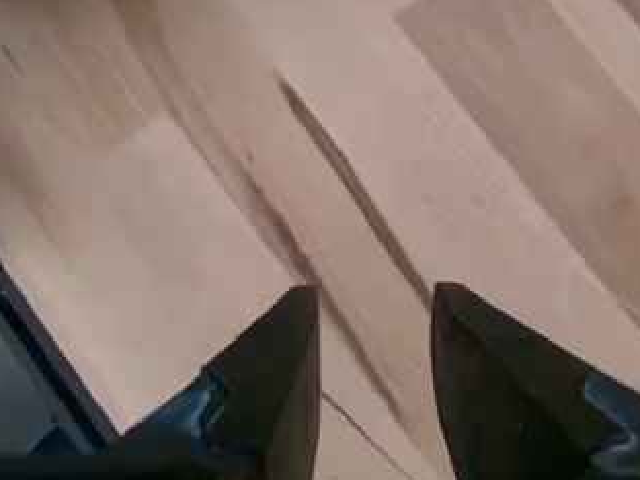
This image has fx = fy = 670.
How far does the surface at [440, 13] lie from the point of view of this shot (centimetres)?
22.9 centimetres
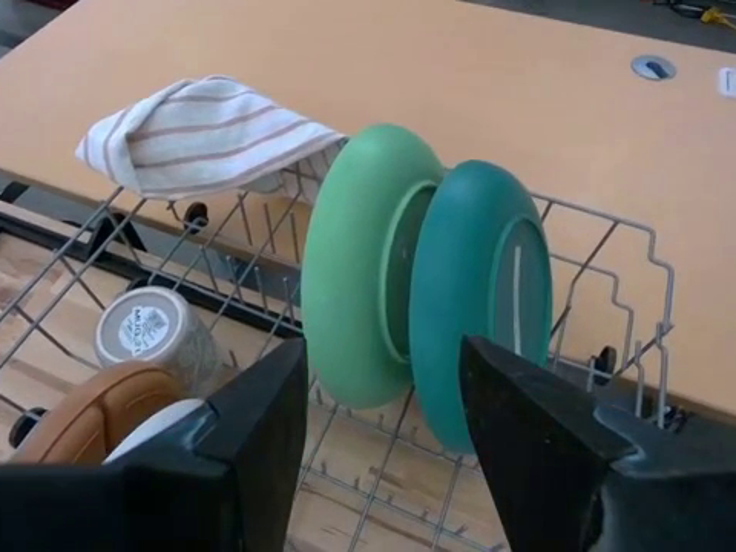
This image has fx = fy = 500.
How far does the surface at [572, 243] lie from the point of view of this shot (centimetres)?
65.8 centimetres
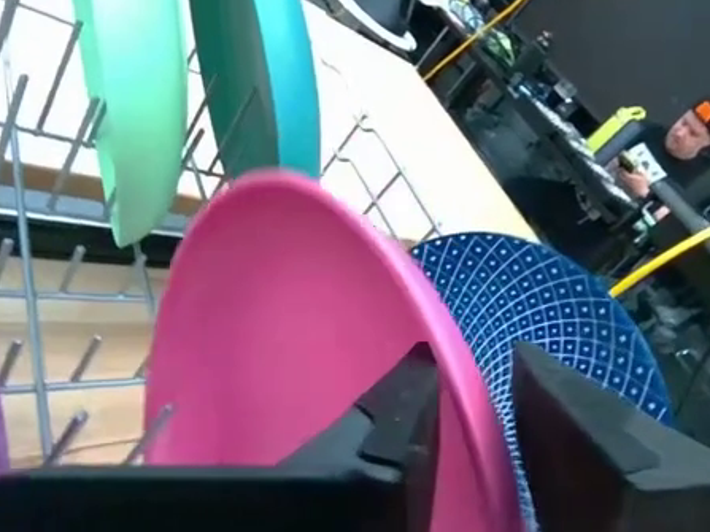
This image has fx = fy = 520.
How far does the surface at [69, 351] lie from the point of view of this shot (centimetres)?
33.7 centimetres
